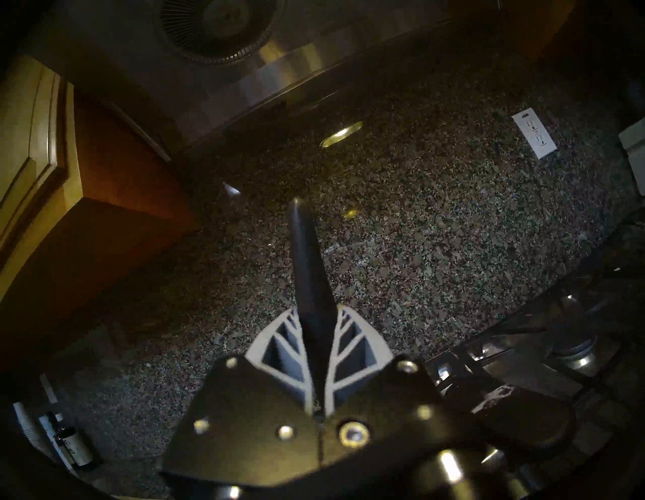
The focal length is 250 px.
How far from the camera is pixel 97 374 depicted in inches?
21.46

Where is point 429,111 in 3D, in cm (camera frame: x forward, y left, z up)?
(48.1, -23.6, 28.8)

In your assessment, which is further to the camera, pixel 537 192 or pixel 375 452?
pixel 537 192

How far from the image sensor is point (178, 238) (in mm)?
518

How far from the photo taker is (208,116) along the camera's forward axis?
18.62 inches

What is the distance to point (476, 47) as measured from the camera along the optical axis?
0.472 meters

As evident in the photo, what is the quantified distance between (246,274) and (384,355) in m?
0.460

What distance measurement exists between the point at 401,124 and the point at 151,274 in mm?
646

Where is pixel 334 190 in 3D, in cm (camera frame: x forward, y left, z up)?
(49.6, -3.3, 11.6)

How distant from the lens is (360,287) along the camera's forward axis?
1.571ft

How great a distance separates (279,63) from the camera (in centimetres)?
44.5

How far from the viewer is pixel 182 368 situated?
1.684 ft

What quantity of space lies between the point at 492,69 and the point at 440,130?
0.747 feet

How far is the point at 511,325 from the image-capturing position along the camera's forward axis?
1.158ft

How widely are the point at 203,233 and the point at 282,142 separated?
0.262 metres

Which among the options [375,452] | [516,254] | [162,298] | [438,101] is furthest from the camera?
[162,298]

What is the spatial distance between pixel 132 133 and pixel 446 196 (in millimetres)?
629

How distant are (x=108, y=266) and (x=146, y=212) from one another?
0.210m

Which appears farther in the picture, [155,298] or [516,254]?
[155,298]

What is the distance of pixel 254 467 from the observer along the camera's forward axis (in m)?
0.044

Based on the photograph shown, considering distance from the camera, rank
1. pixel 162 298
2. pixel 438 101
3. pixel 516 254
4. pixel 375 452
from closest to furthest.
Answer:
pixel 375 452 < pixel 516 254 < pixel 438 101 < pixel 162 298

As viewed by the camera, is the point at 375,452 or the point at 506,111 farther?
the point at 506,111

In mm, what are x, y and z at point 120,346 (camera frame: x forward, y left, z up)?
(538, 498, -248)
